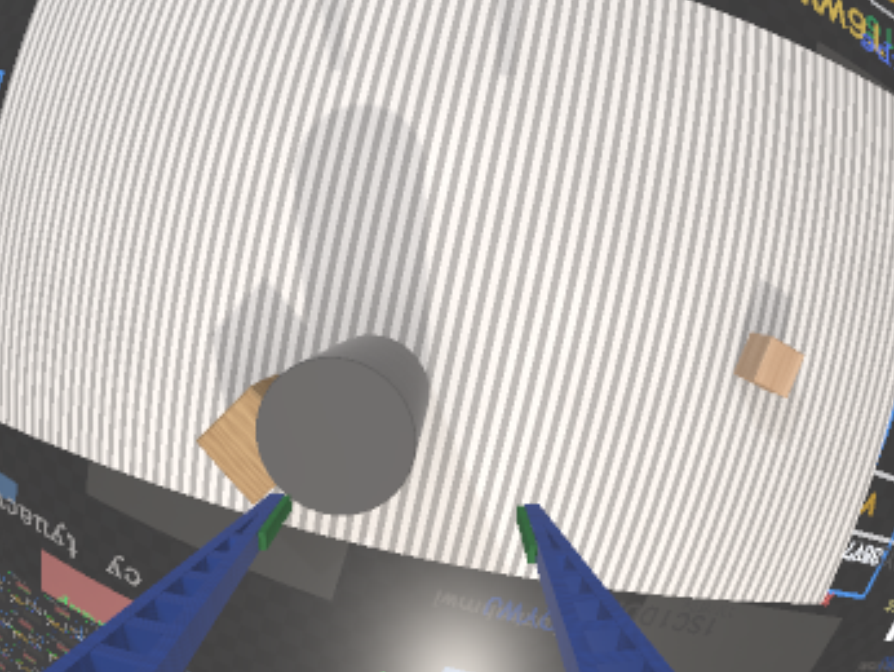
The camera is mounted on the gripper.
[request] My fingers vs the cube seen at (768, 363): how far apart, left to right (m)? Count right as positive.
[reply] 0.166
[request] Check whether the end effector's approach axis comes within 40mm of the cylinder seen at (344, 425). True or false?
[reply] True
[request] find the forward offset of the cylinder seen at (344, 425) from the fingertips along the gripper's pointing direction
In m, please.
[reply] 0.039
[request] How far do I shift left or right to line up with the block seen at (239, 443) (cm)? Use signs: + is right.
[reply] -7.9
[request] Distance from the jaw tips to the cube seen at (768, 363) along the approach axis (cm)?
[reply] 9.5
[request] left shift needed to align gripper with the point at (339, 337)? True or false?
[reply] True
